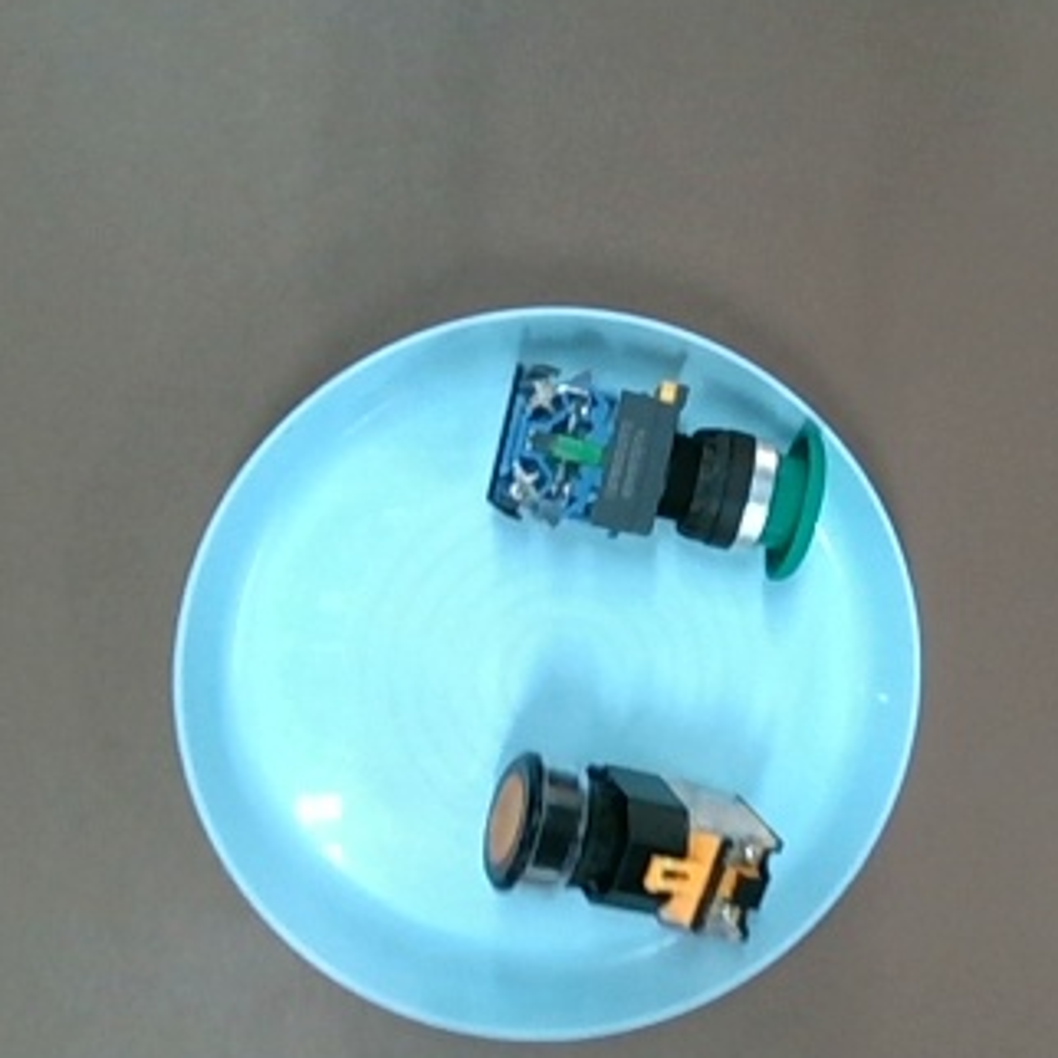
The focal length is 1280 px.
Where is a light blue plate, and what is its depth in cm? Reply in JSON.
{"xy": [386, 639], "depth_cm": 32.1}
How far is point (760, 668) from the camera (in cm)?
34.4
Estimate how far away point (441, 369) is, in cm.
30.4
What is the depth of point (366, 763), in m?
0.33
